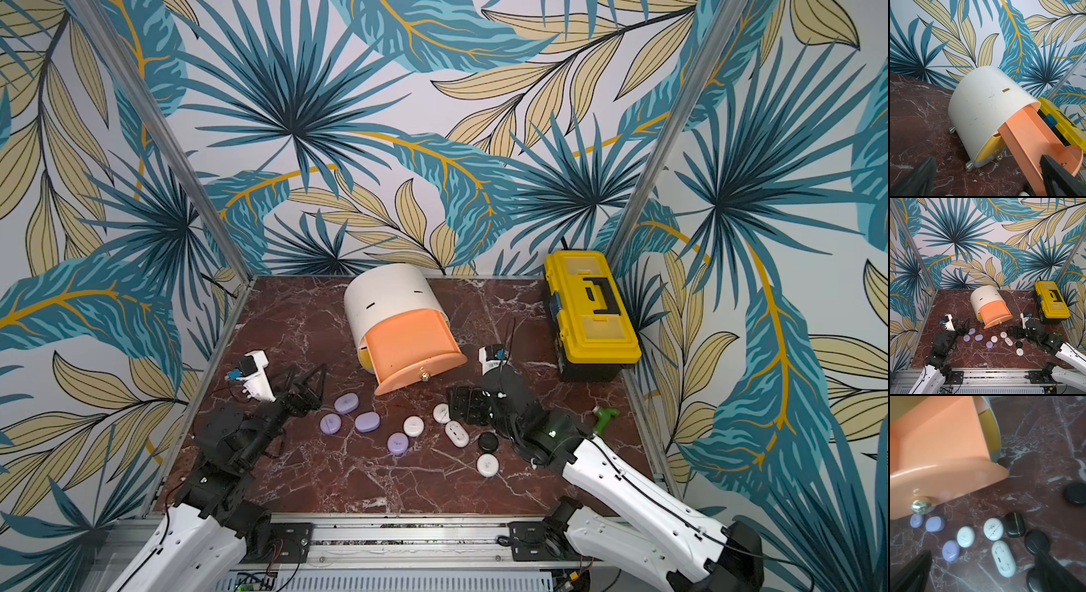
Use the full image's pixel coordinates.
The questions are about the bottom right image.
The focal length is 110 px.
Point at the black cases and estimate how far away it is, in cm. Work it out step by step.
Position in the image: (1077, 493)
Endpoints: (1075, 505), (1081, 482)
Span in the image = √((1081 − 1075)² + (505 − 482)²) = 24 px
Real span ≈ 5.0 cm
Depth = focal length × real span ÷ span in the image = 110 × 5.0 ÷ 24 = 22.9 cm
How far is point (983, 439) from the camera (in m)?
0.129
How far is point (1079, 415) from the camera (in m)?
0.300
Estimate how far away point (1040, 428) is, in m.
0.332
